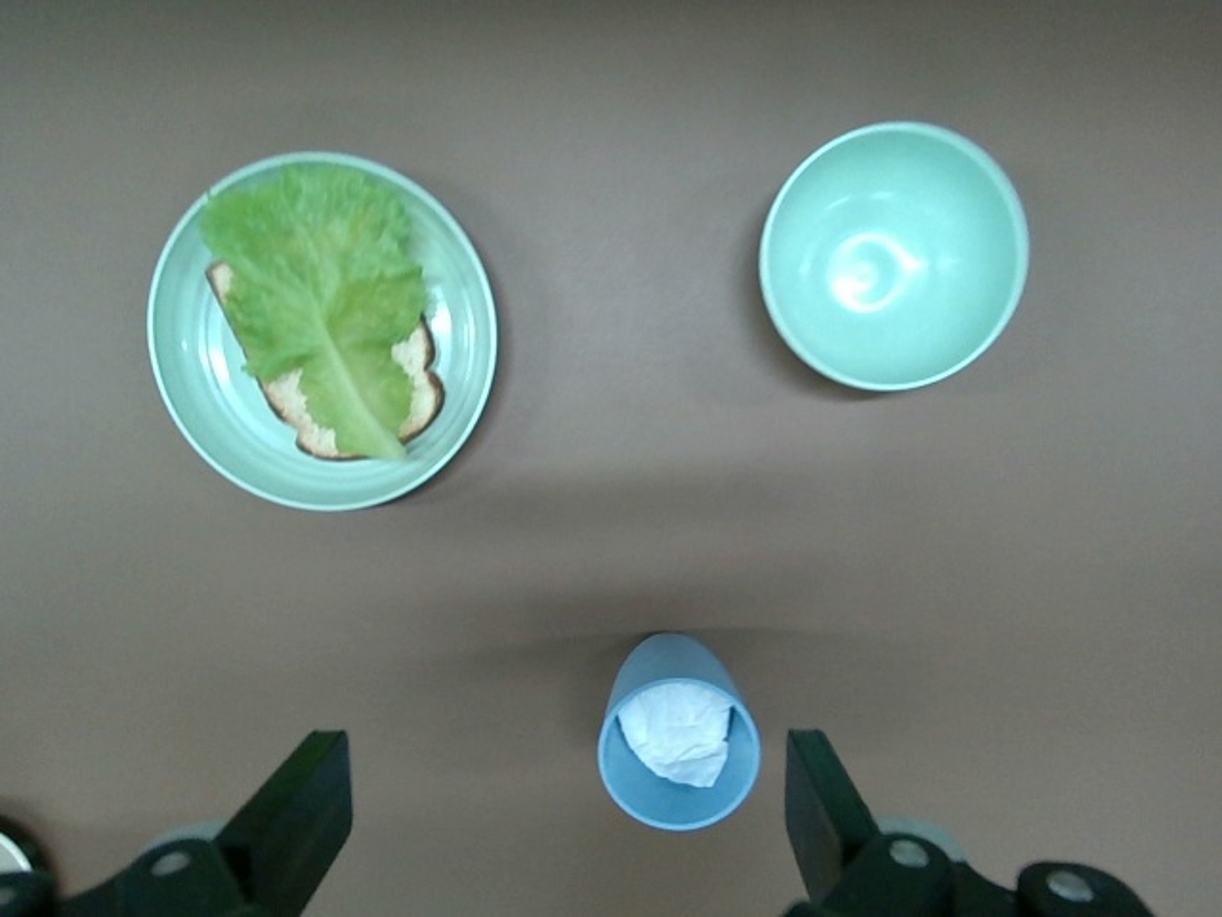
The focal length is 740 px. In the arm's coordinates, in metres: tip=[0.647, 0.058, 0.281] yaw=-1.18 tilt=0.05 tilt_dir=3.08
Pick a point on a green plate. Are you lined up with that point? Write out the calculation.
Green plate: at (222, 415)
Where the gripper would land: (611, 503)
Gap right in the image ≈ -0.231 m
Gap up in the image ≈ 0.058 m
Image right, in the arm's axes = (cos(yaw), sin(yaw)) = (cos(-1.18), sin(-1.18)) = (0.381, -0.925)
Image up, in the arm's axes = (-sin(yaw), cos(yaw)) = (0.925, 0.381)
Move = gap right * image right + gap up * image up = -0.231 * (0.381, -0.925) + 0.058 * (0.925, 0.381) = (-0.034, 0.236) m
Target = tip + move = (0.647, 0.058) + (-0.034, 0.236) = (0.613, 0.294) m
Distance to move = sqrt((-0.034)^2 + 0.236^2) = 0.238 m
Lined up (within 0.02 m)? 0.238 >= 0.02, so no
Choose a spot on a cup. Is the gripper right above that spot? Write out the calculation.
Cup: at (655, 801)
Where the gripper would land: (611, 503)
Gap right in the image ≈ 0.023 m
Gap up in the image ≈ -0.141 m
Image right, in the arm's axes = (cos(yaw), sin(yaw)) = (cos(-1.18), sin(-1.18)) = (0.381, -0.925)
Image up, in the arm's axes = (-sin(yaw), cos(yaw)) = (0.925, 0.381)
Move = gap right * image right + gap up * image up = 0.023 * (0.381, -0.925) + (-0.141) * (0.925, 0.381) = (-0.122, -0.075) m
Target = tip + move = (0.647, 0.058) + (-0.122, -0.075) = (0.525, -0.017) m
Distance to move = sqrt((-0.122)^2 + (-0.075)^2) = 0.143 m
Lined up (within 0.02 m)? 0.143 >= 0.02, so no
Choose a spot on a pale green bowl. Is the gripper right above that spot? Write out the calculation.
Pale green bowl: at (892, 249)
Where the gripper would land: (611, 503)
Gap right in the image ≈ 0.163 m
Gap up in the image ≈ 0.147 m
Image right, in the arm's axes = (cos(yaw), sin(yaw)) = (cos(-1.18), sin(-1.18)) = (0.381, -0.925)
Image up, in the arm's axes = (-sin(yaw), cos(yaw)) = (0.925, 0.381)
Move = gap right * image right + gap up * image up = 0.163 * (0.381, -0.925) + 0.147 * (0.925, 0.381) = (0.198, -0.095) m
Target = tip + move = (0.647, 0.058) + (0.198, -0.095) = (0.845, -0.037) m
Distance to move = sqrt(0.198^2 + (-0.095)^2) = 0.220 m
Lined up (within 0.02 m)? 0.220 >= 0.02, so no
